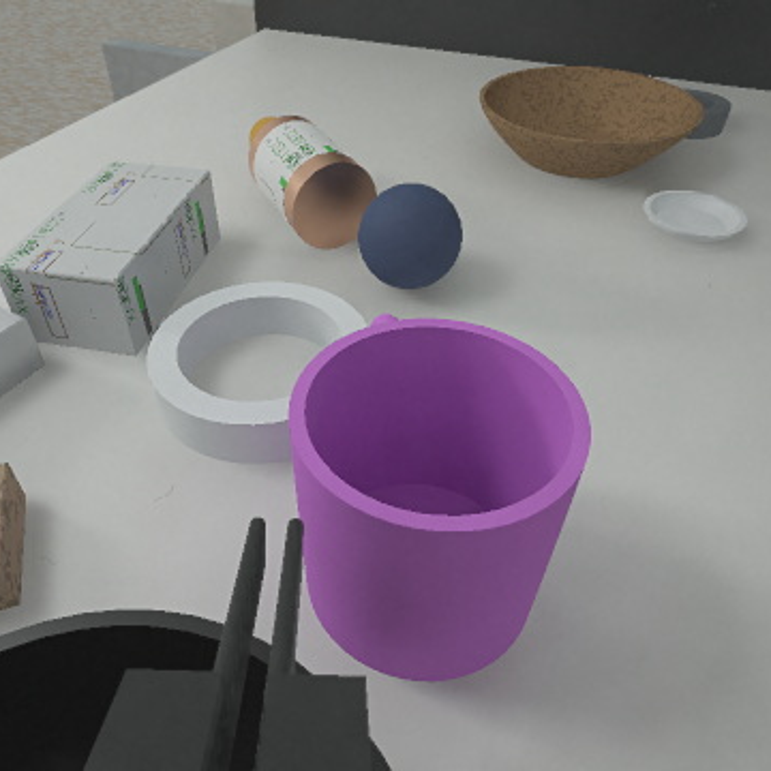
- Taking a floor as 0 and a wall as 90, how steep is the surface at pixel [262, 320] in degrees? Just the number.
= 90
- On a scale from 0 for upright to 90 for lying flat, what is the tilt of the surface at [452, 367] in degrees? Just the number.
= 0
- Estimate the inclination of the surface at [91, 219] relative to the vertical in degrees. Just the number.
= 90
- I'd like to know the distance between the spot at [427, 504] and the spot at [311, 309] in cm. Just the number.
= 11.9
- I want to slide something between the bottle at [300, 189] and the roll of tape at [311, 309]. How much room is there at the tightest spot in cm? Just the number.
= 6.2
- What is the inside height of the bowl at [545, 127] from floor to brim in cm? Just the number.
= 3.6
